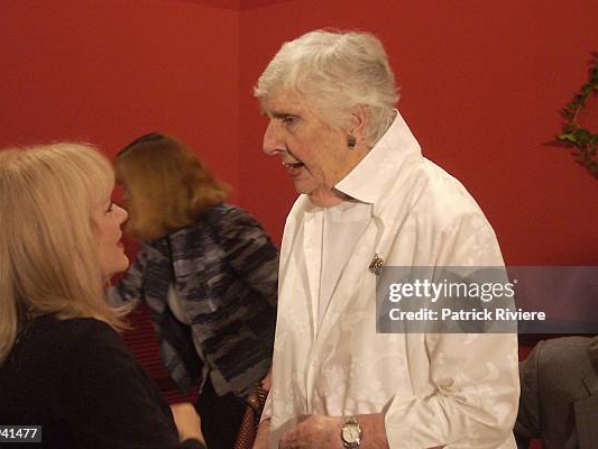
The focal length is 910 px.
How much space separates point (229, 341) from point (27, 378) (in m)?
1.42

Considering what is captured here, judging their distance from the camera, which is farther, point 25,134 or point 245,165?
point 245,165

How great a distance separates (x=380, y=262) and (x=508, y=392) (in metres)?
0.28

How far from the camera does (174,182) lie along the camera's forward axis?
2661mm

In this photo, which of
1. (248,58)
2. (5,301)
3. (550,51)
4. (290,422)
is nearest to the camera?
(5,301)

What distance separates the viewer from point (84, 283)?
123 cm

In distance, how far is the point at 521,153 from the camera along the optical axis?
2.54 metres

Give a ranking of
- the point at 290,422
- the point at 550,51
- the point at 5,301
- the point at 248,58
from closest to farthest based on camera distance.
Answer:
the point at 5,301, the point at 290,422, the point at 550,51, the point at 248,58

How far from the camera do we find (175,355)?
269cm

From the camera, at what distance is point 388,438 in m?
1.38

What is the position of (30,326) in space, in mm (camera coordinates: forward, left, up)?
(1197, 349, -132)

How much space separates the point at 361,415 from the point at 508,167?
1329 mm

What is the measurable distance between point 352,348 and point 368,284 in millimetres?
104

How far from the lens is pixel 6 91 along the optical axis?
2.78 m

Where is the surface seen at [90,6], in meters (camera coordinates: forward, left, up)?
(2.92, 0.66, 0.69)

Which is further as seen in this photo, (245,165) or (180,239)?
(245,165)

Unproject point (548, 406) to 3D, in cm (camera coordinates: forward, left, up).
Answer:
(178, -49, -36)

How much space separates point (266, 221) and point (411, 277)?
1955 millimetres

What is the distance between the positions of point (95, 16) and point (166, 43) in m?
0.29

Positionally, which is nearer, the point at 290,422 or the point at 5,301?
the point at 5,301

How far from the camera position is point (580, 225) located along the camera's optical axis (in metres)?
2.44

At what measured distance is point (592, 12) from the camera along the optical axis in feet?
7.77

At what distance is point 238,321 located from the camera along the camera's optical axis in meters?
2.57
